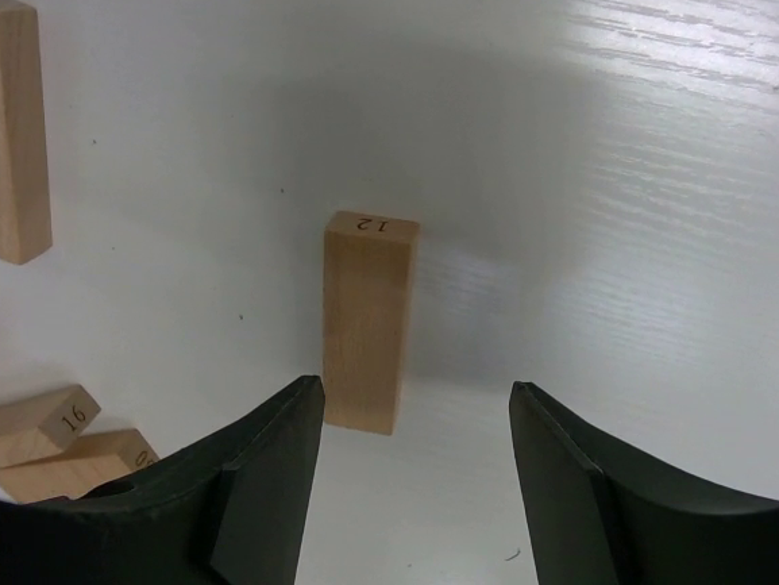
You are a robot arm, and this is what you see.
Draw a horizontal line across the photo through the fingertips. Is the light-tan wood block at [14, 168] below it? no
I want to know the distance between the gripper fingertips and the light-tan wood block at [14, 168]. 13.0 cm
